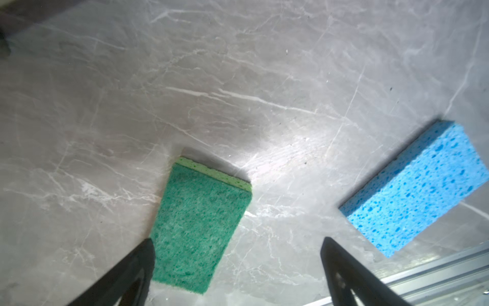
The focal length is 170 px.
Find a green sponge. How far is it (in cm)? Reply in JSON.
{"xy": [206, 200], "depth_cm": 14.5}
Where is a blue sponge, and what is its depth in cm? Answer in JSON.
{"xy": [438, 170], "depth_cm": 15.6}
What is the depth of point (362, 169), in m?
0.166
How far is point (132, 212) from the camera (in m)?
0.162
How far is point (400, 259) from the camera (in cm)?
20.5
